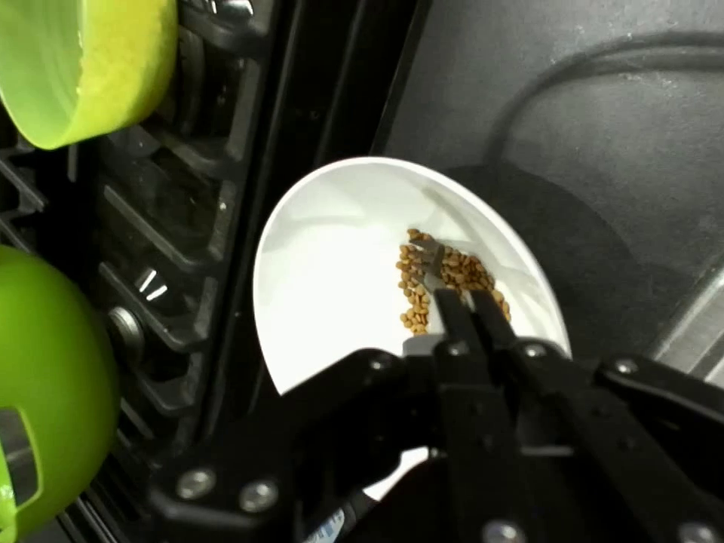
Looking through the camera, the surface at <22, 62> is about 0.284 meters away.
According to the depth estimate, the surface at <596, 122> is 0.244 meters from the camera.
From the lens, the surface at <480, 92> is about 0.275 meters away.
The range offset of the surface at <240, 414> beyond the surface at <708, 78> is 0.172 meters.
